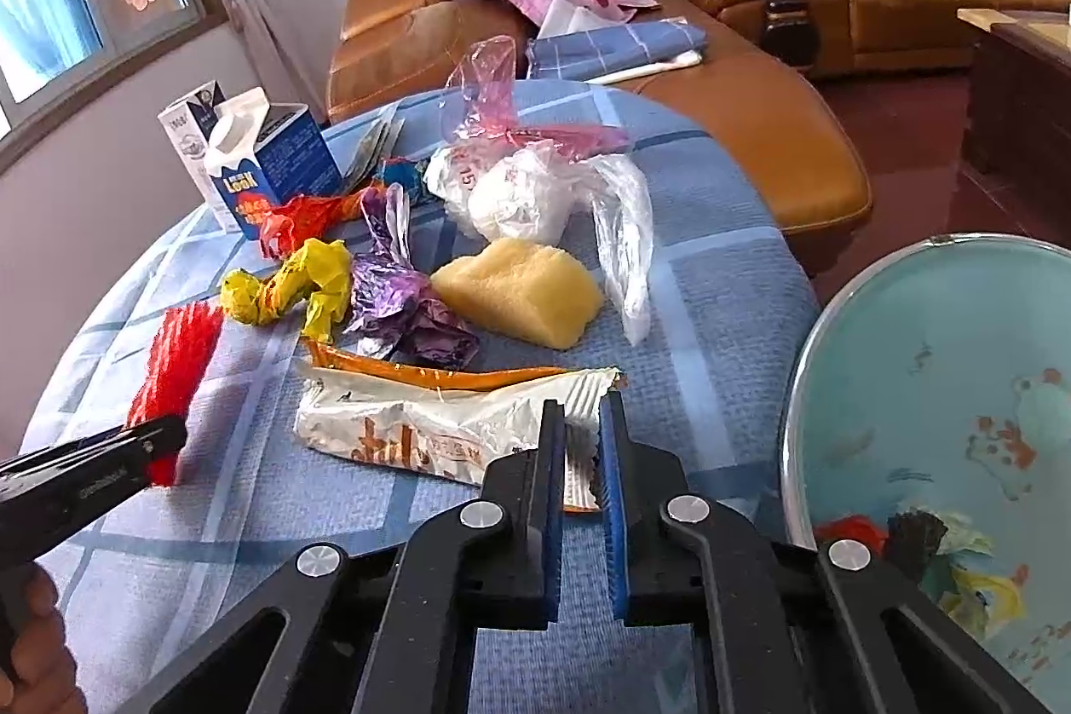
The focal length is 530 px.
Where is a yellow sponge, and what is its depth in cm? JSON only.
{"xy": [520, 292], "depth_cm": 19.1}
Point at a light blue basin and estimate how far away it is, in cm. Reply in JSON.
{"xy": [1006, 318], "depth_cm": 20.8}
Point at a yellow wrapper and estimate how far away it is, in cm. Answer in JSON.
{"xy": [291, 287], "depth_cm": 25.1}
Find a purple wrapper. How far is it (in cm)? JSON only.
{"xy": [402, 302], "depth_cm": 19.0}
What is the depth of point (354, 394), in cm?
18.3
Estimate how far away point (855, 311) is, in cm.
19.9
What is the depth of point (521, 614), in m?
0.066
